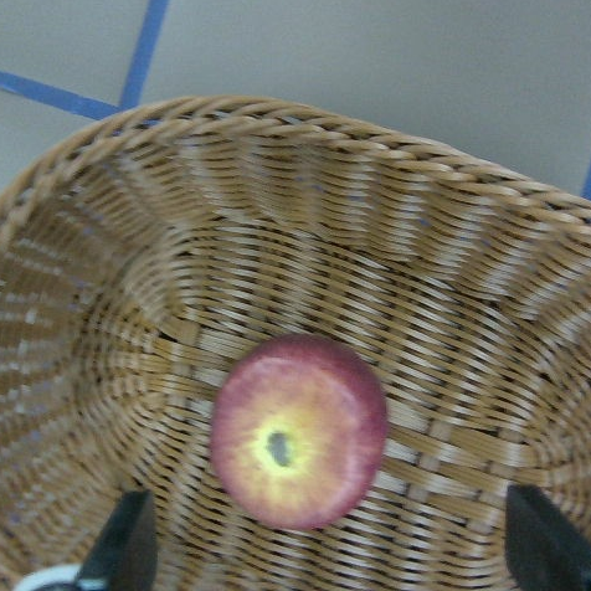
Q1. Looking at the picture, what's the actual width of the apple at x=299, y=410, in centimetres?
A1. 7.2 centimetres.

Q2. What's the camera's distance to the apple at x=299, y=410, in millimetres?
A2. 227 millimetres.

